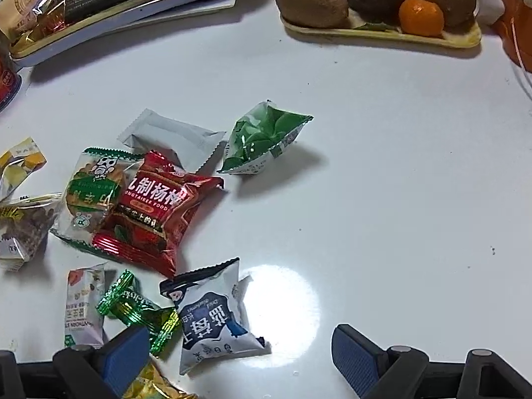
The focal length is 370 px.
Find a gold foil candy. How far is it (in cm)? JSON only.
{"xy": [161, 398], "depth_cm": 19.0}
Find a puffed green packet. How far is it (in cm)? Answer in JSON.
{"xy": [264, 137], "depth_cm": 22.5}
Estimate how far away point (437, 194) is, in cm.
21.8
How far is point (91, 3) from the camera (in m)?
0.295
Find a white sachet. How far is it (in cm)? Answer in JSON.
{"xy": [175, 135], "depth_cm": 25.2}
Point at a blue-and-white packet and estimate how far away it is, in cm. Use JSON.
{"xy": [213, 320], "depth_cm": 19.0}
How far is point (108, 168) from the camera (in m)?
0.253
